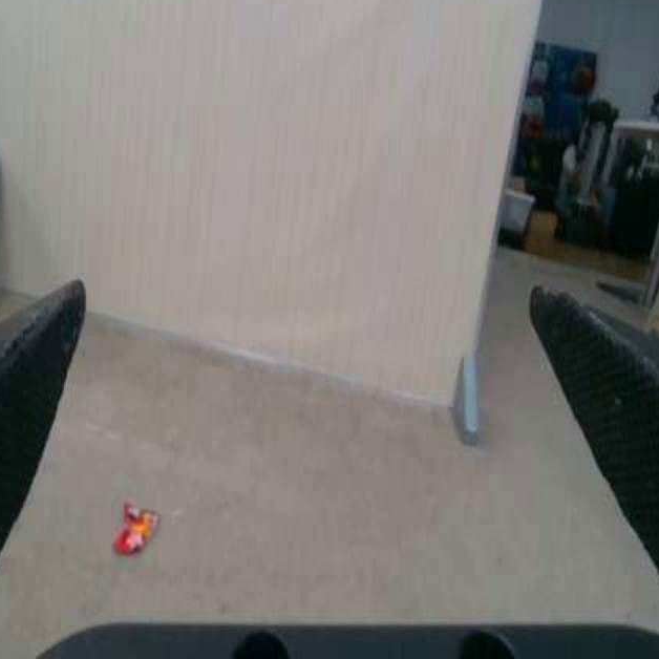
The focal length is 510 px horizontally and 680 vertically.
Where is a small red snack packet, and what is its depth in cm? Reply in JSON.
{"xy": [137, 521], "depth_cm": 74.8}
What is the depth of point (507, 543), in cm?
87.8
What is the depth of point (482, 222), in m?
1.193
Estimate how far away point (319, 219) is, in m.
1.243
